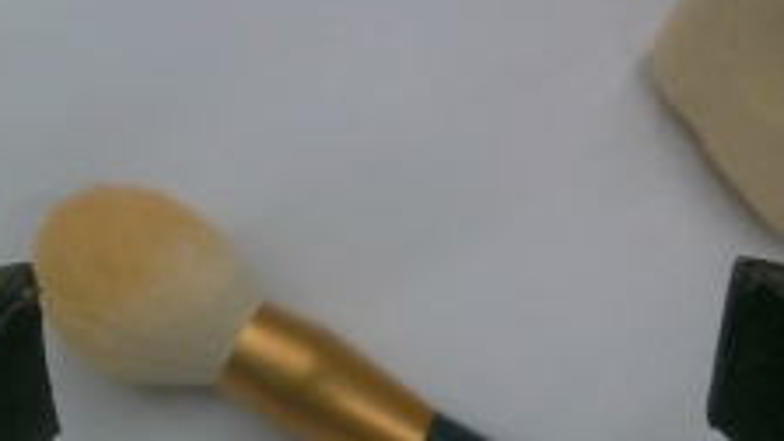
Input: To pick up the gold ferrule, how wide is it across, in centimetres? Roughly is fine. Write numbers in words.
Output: two centimetres
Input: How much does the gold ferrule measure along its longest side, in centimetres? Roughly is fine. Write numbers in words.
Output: four centimetres
